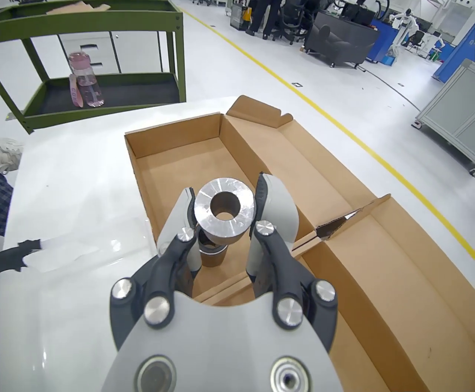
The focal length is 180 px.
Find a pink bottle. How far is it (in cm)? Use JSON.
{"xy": [79, 61], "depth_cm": 66.7}
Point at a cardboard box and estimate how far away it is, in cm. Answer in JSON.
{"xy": [406, 328], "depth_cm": 19.8}
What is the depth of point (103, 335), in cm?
21.9
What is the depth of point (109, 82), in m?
0.898
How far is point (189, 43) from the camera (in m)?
2.663
